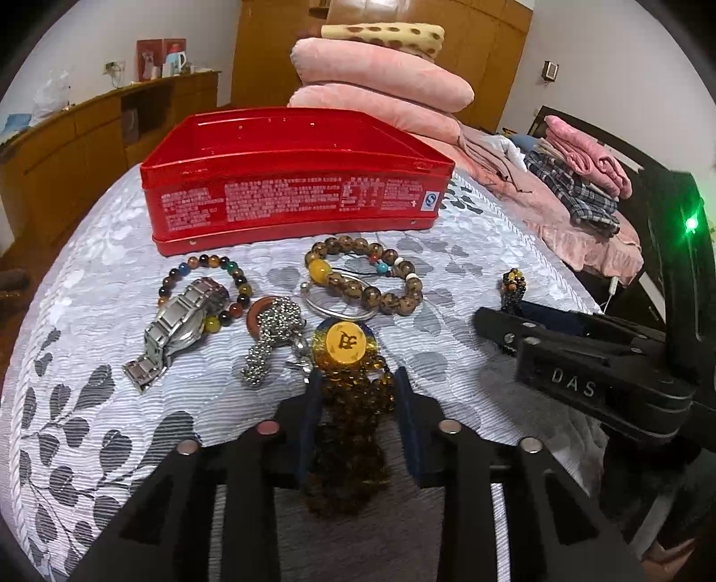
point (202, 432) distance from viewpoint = 9.6cm
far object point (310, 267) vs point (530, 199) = point (530, 199)
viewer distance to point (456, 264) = 21.5cm
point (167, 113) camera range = 129.5cm
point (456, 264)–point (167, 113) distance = 233.2cm
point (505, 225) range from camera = 29.9cm
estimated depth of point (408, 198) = 20.9cm
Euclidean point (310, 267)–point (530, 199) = 92.2cm
